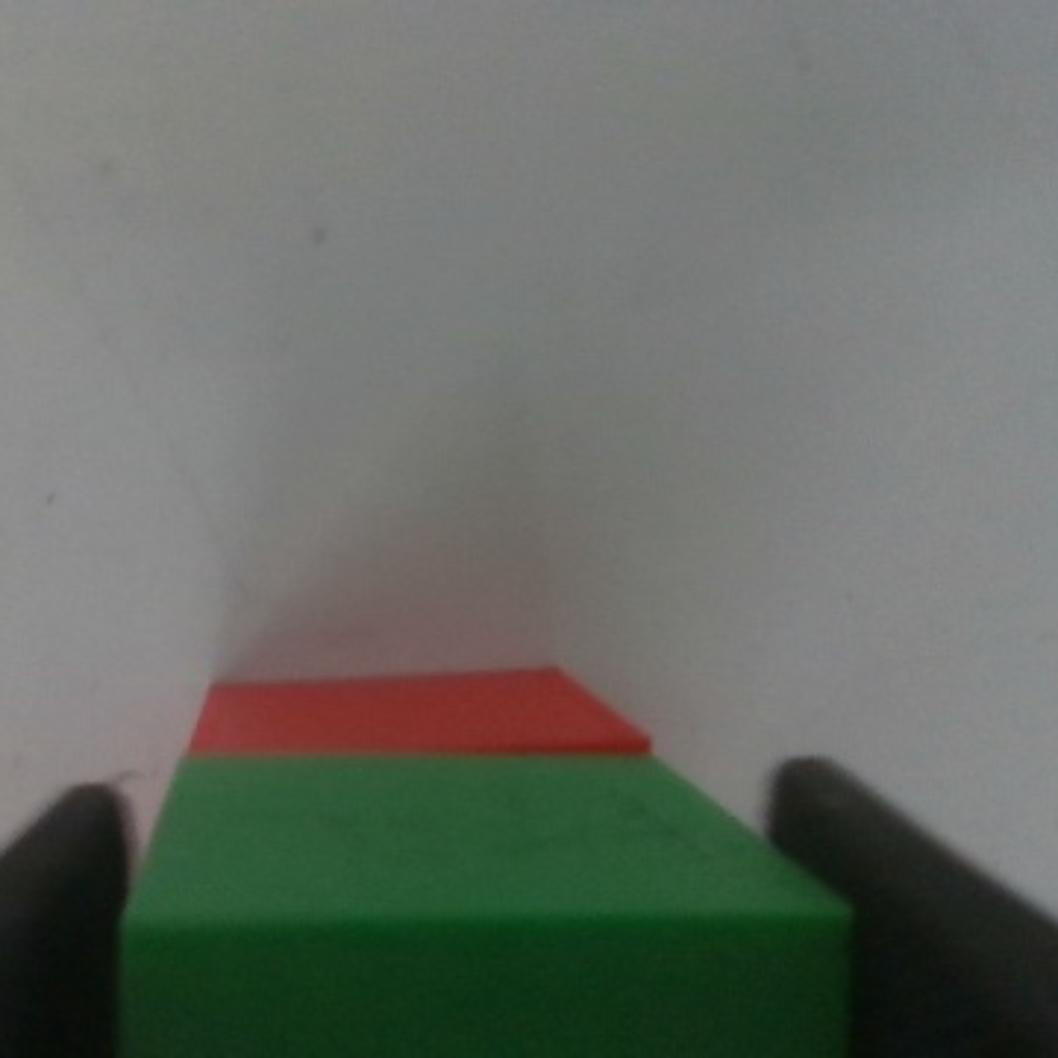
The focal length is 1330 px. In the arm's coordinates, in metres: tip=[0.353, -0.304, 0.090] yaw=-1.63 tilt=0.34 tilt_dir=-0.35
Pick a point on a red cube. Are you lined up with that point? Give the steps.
Red cube: pixel (409, 715)
Where the gripper would land: (464, 855)
Gap right in the picture ≈ 0.000 m
Gap up in the picture ≈ 0.004 m
Picture right, in the arm's axes = (cos(yaw), sin(yaw)) = (cos(-1.63), sin(-1.63)) = (-0.059, -0.998)
Picture up, in the arm's axes = (-sin(yaw), cos(yaw)) = (0.998, -0.059)
Move = gap right × picture right + gap up × picture up = 0.000 × (-0.059, -0.998) + 0.004 × (0.998, -0.059) = (0.004, 0.000) m
New position = tip + move = (0.353, -0.304) + (0.004, 0.000) = (0.357, -0.304) m
Length of the move = √(0.004² + 0.000²) = 0.004 m
Lined up (within 0.02 m)? 0.004 < 0.02, so yes
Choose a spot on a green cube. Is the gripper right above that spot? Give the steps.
Green cube: pixel (468, 900)
Where the gripper would land: (464, 855)
Gap right in the picture ≈ -0.002 m
Gap up in the picture ≈ 0.004 m
Picture right, in the arm's axes = (cos(yaw), sin(yaw)) = (cos(-1.63), sin(-1.63)) = (-0.059, -0.998)
Picture up, in the arm's axes = (-sin(yaw), cos(yaw)) = (0.998, -0.059)
Move = gap right × picture right + gap up × picture up = -0.002 × (-0.059, -0.998) + 0.004 × (0.998, -0.059) = (0.004, 0.002) m
New position = tip + move = (0.353, -0.304) + (0.004, 0.002) = (0.357, -0.302) m
Length of the move = √(0.004² + 0.002²) = 0.004 m
Lined up (within 0.02 m)? 0.004 < 0.02, so yes
